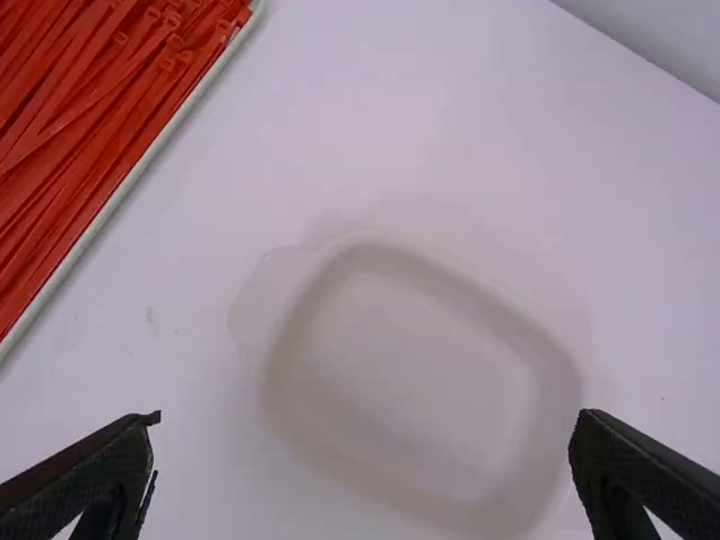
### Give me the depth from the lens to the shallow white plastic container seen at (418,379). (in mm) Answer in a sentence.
Along the camera's viewing axis, the shallow white plastic container seen at (418,379) is 285 millimeters out.

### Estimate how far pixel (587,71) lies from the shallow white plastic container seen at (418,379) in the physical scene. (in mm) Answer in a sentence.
The straight-line distance between the shallow white plastic container seen at (418,379) and pixel (587,71) is 289 millimeters.

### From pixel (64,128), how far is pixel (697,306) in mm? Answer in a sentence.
The distance separating pixel (64,128) and pixel (697,306) is roughly 458 millimeters.

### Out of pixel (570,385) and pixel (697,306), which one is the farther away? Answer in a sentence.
As for pixel (570,385) and pixel (697,306), the farther away is pixel (697,306).

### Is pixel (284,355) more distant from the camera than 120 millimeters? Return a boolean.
True

